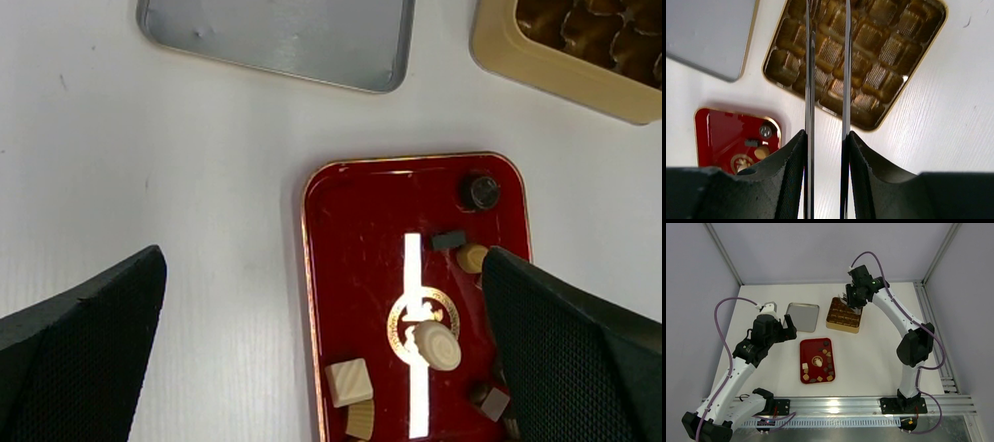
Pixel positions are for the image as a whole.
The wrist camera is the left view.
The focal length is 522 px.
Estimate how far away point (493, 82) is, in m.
0.401
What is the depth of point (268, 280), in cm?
34.6
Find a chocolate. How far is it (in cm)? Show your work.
Position in the image: (438, 344)
Edge pixels: (420, 322), (455, 368)
Apparent span = √((455 − 420)² + (368 − 322)²) = 58 px
True span ≈ 4.0 cm
Distance = focal length × true span / apparent span = 522 × 4.0 / 58 = 36.0 cm
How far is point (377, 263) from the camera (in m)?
0.363
